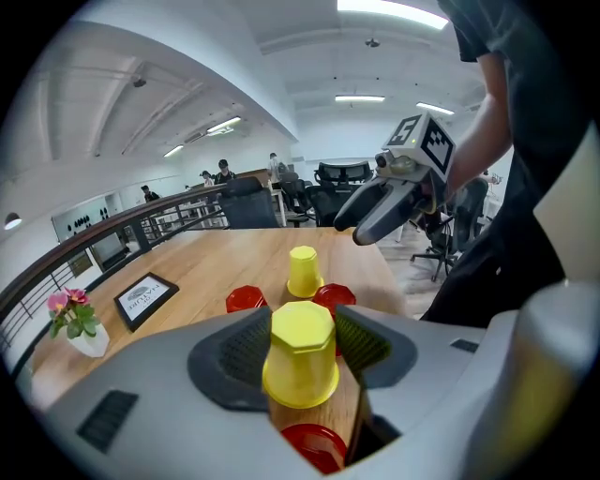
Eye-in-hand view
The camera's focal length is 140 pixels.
Given the spot at column 306, row 205 and the yellow plastic cup near column 300, row 361, the farther one from the lens is the spot at column 306, row 205.
Judging by eye, the spot at column 259, row 273 is 0.33m from the camera.
Along the camera's viewing axis, the spot at column 246, row 159 is 4.27m out.
